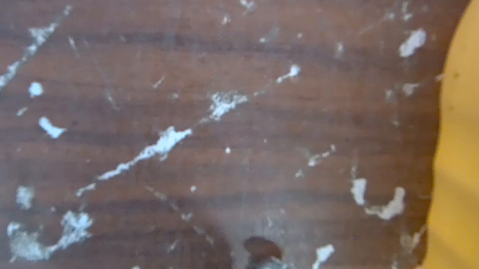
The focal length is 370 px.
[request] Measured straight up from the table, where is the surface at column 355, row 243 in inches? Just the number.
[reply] 0.0
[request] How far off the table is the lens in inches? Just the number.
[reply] 3.5
